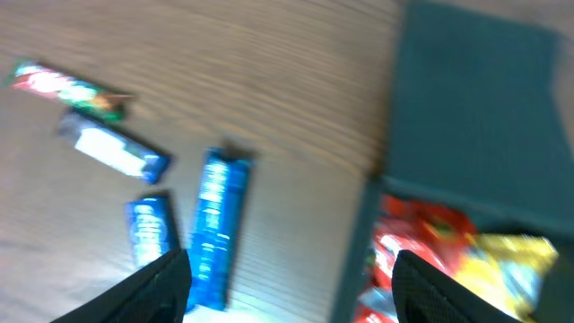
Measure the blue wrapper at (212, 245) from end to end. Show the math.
Actual span: about 15.3 cm
Edge pixels: (202, 304), (228, 159)
Span in the image = sqrt((228 - 202)^2 + (304 - 159)^2) = 147 px
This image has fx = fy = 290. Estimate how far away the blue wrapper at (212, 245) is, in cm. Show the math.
Depth = focal length * actual span / span in the image = 290 * 15.3 / 147 = 30.2 cm
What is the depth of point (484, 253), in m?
0.30
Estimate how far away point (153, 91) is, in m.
0.35
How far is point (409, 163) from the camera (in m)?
0.27
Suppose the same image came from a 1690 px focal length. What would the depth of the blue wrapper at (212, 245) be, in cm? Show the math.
Depth = focal length * actual span / span in the image = 1690 * 15.3 / 147 = 175.9 cm
